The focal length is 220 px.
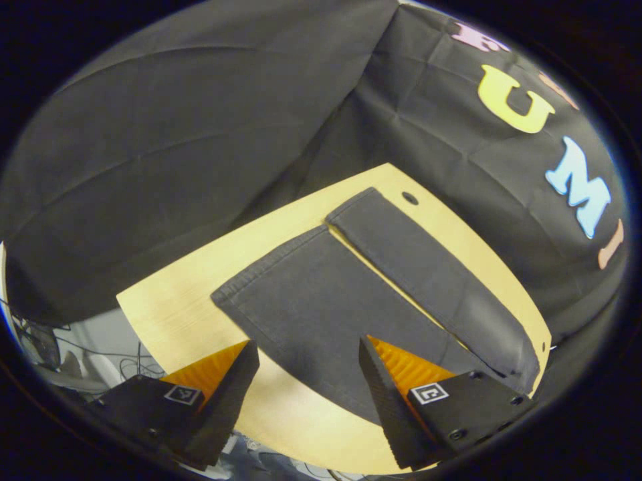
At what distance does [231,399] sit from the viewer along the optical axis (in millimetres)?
73

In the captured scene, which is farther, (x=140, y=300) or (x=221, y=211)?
(x=221, y=211)

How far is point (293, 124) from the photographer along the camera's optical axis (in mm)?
909

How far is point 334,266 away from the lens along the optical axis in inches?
13.91

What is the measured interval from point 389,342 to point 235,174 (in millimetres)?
946

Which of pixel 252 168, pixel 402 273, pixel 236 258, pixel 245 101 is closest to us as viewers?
pixel 236 258

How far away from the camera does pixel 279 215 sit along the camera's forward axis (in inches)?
16.01

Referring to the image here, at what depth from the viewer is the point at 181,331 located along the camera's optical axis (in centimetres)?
20.7

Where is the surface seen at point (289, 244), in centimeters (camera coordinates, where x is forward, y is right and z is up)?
(35.6, -5.3, -0.8)

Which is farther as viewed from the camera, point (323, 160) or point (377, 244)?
point (323, 160)

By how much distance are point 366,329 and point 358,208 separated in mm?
304

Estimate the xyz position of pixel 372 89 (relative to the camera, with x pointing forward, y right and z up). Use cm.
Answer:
(83.3, 28.4, 90.2)

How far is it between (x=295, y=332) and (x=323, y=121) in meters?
1.209

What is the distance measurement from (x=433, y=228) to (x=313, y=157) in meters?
1.026

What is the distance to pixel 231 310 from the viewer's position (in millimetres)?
249

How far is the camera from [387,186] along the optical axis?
0.641 meters

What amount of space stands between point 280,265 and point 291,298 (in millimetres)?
63

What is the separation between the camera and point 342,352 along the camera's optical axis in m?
0.255

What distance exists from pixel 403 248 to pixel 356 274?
0.494 ft

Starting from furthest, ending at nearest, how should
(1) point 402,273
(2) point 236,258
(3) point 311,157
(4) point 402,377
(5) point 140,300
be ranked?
1. (3) point 311,157
2. (1) point 402,273
3. (2) point 236,258
4. (5) point 140,300
5. (4) point 402,377

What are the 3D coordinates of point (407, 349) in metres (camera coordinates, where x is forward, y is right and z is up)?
(0.281, 0.142, -0.196)

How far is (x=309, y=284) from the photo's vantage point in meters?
0.316

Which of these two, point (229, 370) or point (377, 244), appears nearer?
point (229, 370)
